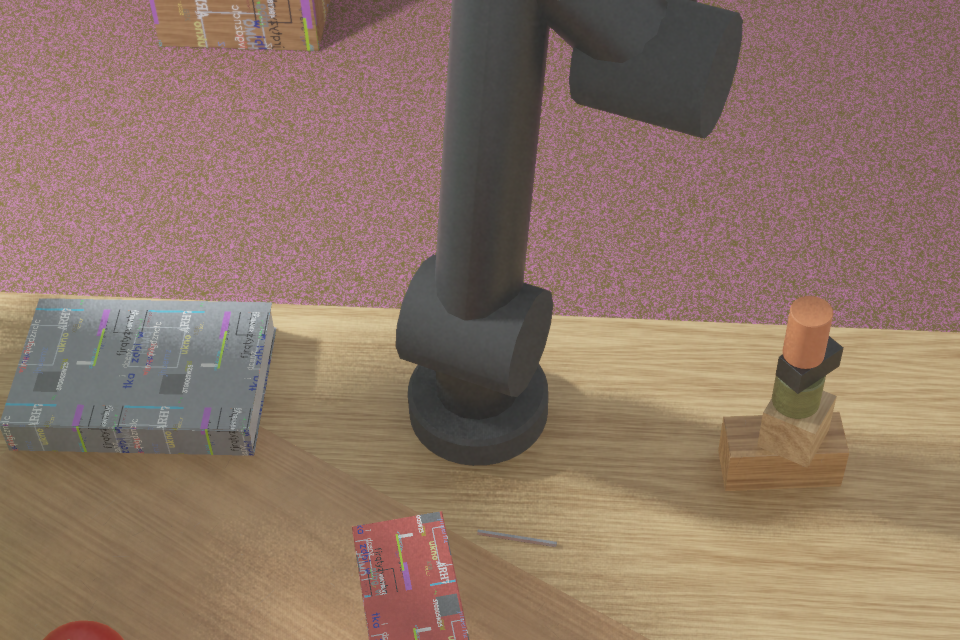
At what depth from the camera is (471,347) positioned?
1233 millimetres

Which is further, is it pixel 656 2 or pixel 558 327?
pixel 558 327

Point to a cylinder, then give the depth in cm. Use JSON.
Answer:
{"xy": [807, 332], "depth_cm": 115.9}

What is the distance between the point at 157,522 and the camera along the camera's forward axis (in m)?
1.29

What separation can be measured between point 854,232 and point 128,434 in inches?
61.26

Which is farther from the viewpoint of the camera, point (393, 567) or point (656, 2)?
point (656, 2)

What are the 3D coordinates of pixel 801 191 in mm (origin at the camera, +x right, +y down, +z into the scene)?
(542, -217, 2627)

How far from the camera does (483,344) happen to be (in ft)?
4.03

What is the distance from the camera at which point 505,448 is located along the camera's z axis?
131.0 cm

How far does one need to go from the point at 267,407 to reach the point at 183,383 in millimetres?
77

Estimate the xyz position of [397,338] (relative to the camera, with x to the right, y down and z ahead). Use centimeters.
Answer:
(-6.7, 1.5, 126.0)

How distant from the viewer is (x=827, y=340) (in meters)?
1.18

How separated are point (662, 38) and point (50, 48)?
2.09 m

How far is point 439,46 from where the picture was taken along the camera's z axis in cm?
291.0

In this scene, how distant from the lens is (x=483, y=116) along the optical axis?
1123 millimetres

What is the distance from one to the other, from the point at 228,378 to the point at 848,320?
134.2cm

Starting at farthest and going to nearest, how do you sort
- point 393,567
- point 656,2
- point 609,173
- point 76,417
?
1. point 609,173
2. point 76,417
3. point 656,2
4. point 393,567

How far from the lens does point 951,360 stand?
1.39m
